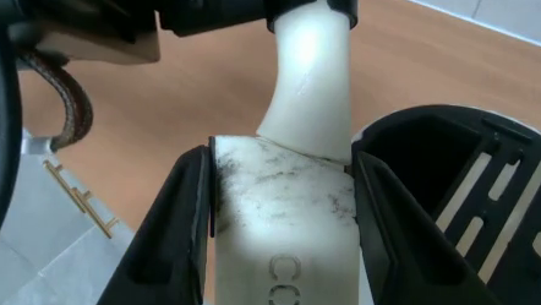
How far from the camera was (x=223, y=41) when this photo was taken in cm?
65.5

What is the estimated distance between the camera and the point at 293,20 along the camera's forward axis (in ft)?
0.523

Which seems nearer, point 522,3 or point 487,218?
point 487,218

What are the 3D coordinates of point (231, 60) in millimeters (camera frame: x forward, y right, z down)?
(618, -60, -140)

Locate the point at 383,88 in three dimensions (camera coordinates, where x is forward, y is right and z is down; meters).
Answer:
(0.559, 0.154, -0.087)

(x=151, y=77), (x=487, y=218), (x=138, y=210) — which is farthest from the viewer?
(x=151, y=77)

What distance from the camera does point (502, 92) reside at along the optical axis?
21.47 inches

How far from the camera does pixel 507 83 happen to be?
557mm

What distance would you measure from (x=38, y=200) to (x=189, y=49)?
72.8 centimetres

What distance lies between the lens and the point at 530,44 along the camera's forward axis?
23.38 inches

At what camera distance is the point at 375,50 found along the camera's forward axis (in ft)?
2.032

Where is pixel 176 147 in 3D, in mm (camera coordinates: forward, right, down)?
(498, -118, -6)

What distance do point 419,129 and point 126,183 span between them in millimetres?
339

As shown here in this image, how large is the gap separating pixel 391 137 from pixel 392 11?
1.688ft

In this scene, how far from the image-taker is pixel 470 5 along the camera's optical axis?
24.24 inches

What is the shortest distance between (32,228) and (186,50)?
0.803 m

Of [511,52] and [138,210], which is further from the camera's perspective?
[511,52]

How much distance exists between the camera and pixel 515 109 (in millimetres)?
521

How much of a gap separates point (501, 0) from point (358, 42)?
20.0 cm

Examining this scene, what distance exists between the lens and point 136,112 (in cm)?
54.8

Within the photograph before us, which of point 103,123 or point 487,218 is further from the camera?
point 103,123

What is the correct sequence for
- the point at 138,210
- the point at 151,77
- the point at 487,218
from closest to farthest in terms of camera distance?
the point at 487,218 < the point at 138,210 < the point at 151,77

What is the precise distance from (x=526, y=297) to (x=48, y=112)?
58.4 cm
